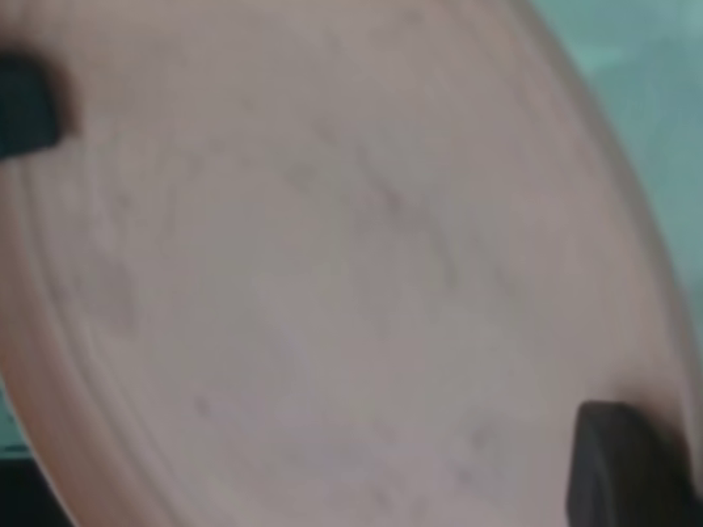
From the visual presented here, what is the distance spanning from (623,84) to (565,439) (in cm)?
15.2

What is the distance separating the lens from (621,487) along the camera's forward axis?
9.9 centimetres

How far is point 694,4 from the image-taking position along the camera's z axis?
0.246 m

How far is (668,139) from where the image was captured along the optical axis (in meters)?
0.248

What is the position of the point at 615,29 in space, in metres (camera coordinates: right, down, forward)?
(0.087, -0.078, 0.268)

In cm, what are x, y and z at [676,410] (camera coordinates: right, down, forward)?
(5.1, 2.3, 12.7)

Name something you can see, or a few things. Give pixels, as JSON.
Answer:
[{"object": "plate", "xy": [316, 269]}]

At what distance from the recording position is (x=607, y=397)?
140 mm

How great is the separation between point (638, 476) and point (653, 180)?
0.552ft

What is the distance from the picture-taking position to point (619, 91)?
0.264 metres

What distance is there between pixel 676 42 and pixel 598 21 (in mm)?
32

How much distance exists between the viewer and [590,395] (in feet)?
0.472

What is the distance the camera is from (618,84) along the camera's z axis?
26.4 cm

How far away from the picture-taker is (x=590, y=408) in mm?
121
